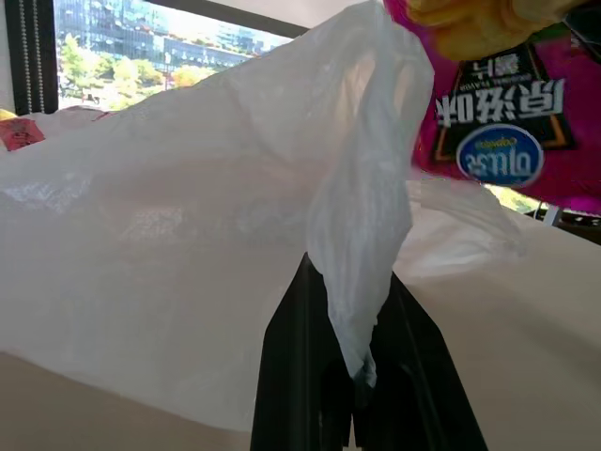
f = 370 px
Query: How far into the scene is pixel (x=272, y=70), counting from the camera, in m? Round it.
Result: about 0.13 m
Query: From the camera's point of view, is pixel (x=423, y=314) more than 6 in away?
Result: no
